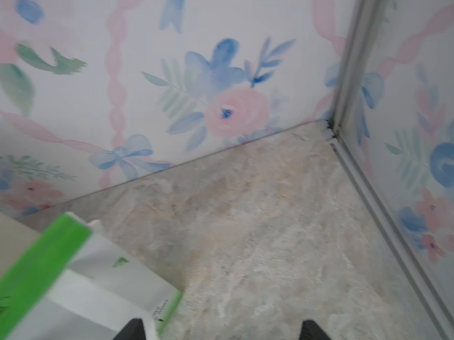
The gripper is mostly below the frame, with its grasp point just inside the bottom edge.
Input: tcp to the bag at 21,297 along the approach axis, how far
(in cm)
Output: Approx. 6.9 cm.
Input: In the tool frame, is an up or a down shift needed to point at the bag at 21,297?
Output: Down.
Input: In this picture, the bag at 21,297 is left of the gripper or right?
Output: Left.
